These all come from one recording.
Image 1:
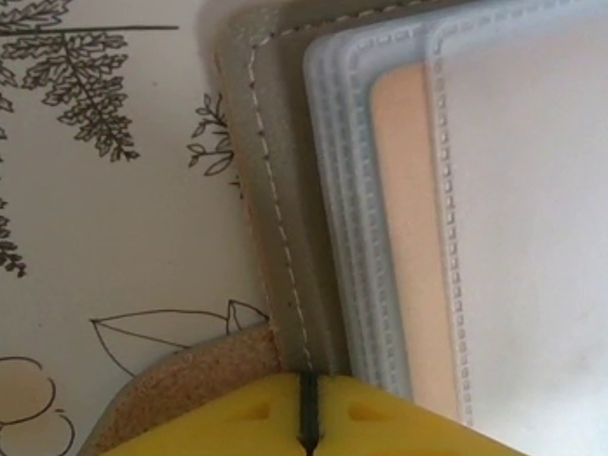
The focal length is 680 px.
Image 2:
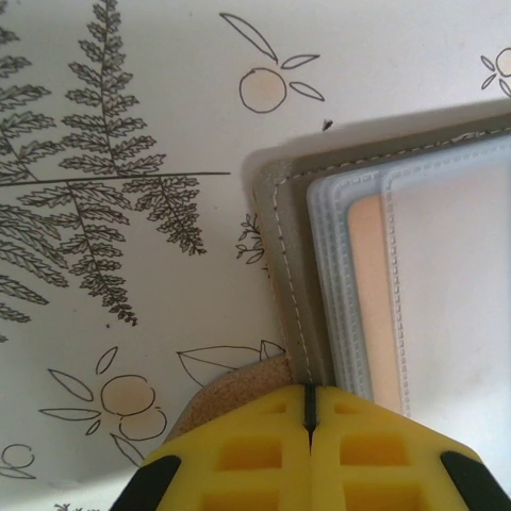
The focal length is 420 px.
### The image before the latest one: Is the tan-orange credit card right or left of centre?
right

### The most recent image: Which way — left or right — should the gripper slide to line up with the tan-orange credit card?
right

